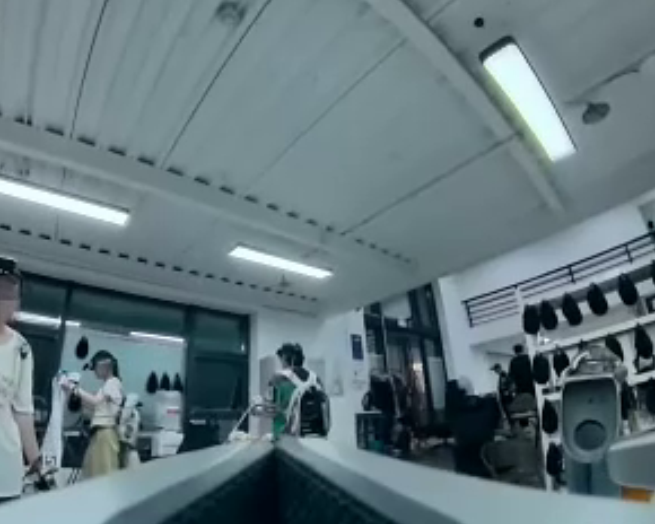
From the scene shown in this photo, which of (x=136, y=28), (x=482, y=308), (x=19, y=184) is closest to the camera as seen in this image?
(x=136, y=28)

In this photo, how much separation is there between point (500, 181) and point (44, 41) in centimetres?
361.8

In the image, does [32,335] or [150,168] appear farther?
[32,335]

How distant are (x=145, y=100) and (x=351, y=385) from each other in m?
4.706

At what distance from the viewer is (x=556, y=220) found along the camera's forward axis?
351.5 cm

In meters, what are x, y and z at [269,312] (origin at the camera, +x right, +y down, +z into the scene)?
(-0.833, 0.748, 4.891)

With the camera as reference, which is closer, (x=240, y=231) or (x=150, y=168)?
(x=150, y=168)

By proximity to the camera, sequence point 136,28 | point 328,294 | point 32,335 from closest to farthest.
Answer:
1. point 136,28
2. point 32,335
3. point 328,294

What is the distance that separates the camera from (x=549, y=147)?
2145 millimetres

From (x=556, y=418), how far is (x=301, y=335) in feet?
11.459

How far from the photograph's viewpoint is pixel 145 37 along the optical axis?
4.892 feet

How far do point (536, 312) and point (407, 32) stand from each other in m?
2.500

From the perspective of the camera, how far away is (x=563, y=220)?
3501 mm

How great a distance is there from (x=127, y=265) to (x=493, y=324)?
6.055 m

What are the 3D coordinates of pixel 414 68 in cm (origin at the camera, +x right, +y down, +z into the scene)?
(55.2, -116.4, 193.6)

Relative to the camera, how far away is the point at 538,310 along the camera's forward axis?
9.356 ft

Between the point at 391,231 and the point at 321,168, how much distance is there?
4.424ft

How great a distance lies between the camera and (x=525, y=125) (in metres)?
2.330

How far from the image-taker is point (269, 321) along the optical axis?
4836mm

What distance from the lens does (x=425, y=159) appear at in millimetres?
2716

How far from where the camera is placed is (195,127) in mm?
2142

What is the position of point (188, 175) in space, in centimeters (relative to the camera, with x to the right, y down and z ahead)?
(-110.5, -71.9, 256.1)

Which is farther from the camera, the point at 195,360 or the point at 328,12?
the point at 195,360
